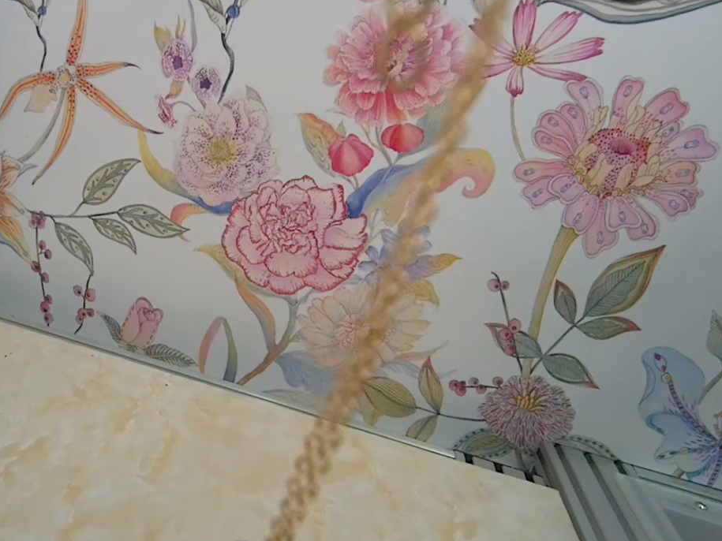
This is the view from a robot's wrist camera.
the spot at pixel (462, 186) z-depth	587 mm
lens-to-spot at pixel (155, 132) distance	567 mm
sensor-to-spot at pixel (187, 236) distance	603 mm
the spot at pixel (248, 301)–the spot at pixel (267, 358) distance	73 mm
